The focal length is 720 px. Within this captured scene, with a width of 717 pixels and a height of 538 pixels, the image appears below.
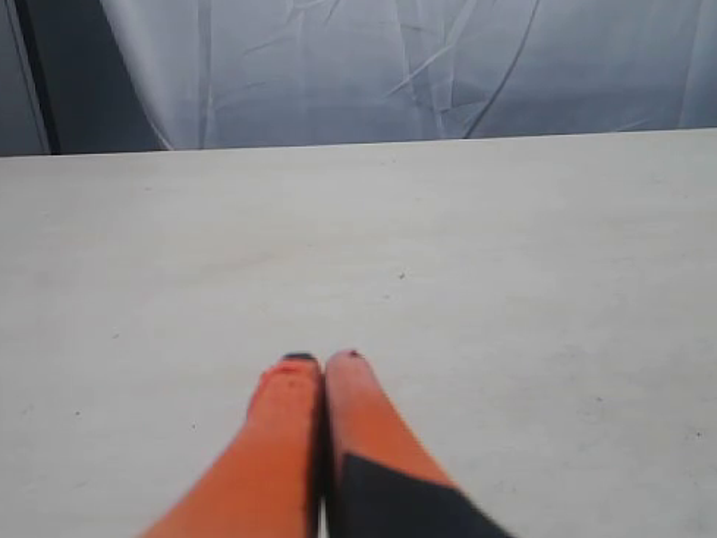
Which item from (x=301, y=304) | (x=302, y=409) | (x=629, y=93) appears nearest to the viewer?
(x=302, y=409)

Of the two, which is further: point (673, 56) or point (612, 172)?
point (673, 56)

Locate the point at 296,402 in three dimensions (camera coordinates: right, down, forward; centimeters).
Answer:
(-0.8, 1.8, 9.8)

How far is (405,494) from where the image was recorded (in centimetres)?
7.9

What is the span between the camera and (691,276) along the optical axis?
1.635ft

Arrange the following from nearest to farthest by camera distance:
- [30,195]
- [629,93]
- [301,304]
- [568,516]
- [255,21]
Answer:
1. [568,516]
2. [301,304]
3. [30,195]
4. [255,21]
5. [629,93]

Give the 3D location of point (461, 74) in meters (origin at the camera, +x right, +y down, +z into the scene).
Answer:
(0.106, -0.201, 0.739)

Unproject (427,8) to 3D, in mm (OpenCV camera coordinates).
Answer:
(68, -256, 698)

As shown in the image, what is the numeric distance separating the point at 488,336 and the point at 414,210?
0.161m

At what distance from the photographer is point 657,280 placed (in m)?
0.495

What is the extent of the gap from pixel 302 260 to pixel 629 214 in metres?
0.256

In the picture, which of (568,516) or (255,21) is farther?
(255,21)

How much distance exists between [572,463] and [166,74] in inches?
21.18

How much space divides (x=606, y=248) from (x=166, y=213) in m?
0.335

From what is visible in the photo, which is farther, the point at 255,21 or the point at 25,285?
the point at 255,21

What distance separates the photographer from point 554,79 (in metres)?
0.745

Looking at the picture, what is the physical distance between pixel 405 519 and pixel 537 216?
51.4cm

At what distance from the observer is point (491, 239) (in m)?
0.537

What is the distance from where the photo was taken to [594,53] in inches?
28.81

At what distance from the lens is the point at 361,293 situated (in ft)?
1.571

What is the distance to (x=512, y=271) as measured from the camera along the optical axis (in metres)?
0.502

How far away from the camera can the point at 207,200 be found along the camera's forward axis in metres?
0.591

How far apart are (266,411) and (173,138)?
0.688 meters
